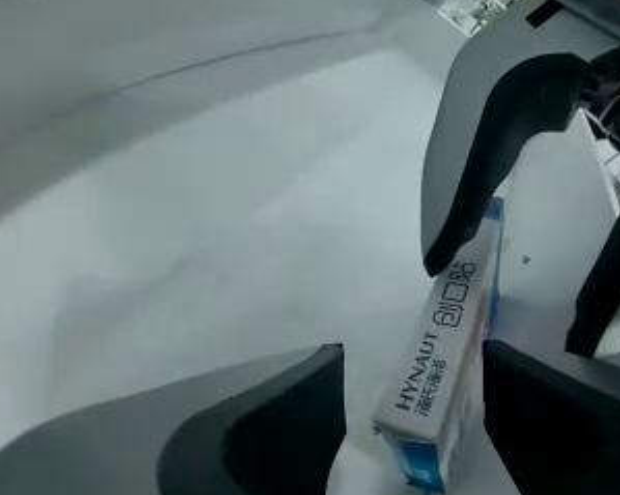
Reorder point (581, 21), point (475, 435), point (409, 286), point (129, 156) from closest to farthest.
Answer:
point (581, 21), point (475, 435), point (129, 156), point (409, 286)

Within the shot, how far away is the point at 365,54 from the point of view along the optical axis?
327 millimetres

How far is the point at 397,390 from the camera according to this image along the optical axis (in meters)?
0.07

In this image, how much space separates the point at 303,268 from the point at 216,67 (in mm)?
173

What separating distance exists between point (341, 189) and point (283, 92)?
3.94 inches

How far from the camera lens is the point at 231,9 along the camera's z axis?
18.3 cm

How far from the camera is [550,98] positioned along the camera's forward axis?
0.304 feet

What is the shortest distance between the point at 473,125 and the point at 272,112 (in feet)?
0.55

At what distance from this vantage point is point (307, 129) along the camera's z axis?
9.30 inches

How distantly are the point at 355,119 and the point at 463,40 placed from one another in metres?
0.21

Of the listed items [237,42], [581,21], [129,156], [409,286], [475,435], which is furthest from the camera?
[237,42]

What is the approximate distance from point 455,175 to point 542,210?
0.480 ft

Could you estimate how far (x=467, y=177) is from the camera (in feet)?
0.34

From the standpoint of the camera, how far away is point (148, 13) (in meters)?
0.14

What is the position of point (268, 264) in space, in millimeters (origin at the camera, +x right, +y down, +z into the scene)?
(-23, 9, 179)

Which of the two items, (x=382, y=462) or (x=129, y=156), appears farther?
(x=129, y=156)

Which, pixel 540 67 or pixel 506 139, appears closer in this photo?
pixel 540 67

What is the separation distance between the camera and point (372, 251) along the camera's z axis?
206 mm

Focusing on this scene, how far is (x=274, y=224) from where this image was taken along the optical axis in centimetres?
19.0

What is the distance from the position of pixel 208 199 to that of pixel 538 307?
0.20 m

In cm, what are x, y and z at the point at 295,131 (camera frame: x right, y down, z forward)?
(-1.4, -8.6, 23.0)

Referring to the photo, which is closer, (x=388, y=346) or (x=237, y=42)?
(x=388, y=346)

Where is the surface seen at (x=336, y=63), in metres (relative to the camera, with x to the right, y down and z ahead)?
(0.019, -0.191, 0.294)
